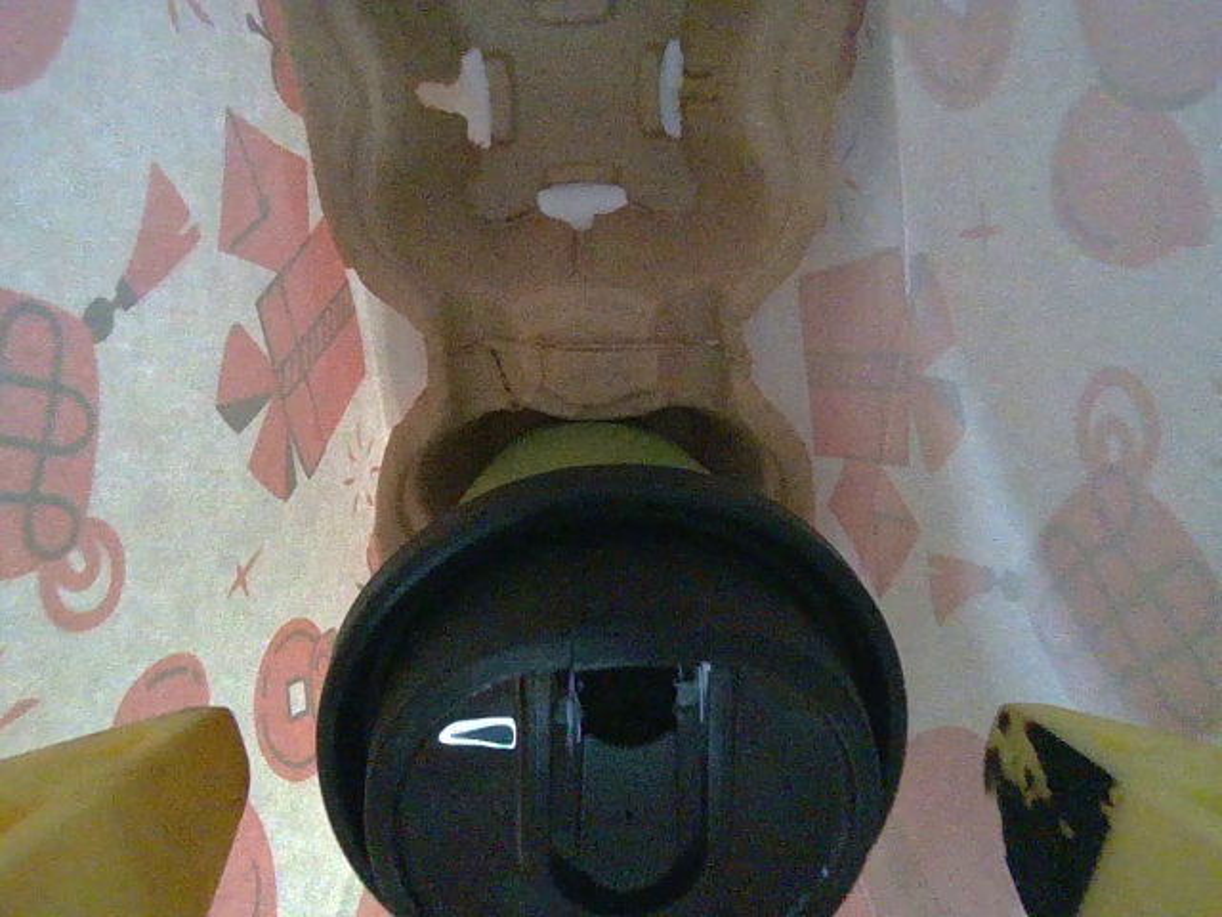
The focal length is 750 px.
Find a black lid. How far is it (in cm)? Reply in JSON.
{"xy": [613, 696], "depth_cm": 9.2}
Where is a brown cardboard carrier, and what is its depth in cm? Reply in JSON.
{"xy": [548, 323], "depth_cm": 16.8}
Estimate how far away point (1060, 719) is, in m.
0.083
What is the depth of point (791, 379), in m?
0.195
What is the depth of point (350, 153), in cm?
15.5
